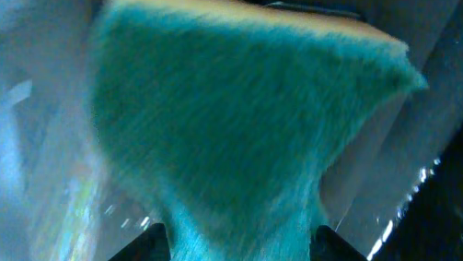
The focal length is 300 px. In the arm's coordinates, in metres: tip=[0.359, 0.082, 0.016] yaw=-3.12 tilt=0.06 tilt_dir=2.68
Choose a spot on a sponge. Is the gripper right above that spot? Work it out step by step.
Sponge: at (241, 87)
Where the gripper would land: (237, 240)
Offset right in the picture ≈ 0.000 m
Offset up in the picture ≈ 0.054 m
Picture right, in the arm's axes = (cos(yaw), sin(yaw)) = (cos(-3.12), sin(-3.12)) = (-1.000, -0.022)
Picture up, in the arm's axes = (-sin(yaw), cos(yaw)) = (0.022, -1.000)
Move = offset right · picture right + offset up · picture up = 0.000 · (-1.000, -0.022) + 0.054 · (0.022, -1.000) = (0.001, -0.054) m
Goal = tip + move = (0.359, 0.082) + (0.001, -0.054) = (0.360, 0.028) m
Distance to move = √(0.001² + (-0.054)²) = 0.054 m
Lined up (within 0.02 m)? 0.054 ≥ 0.02, so no
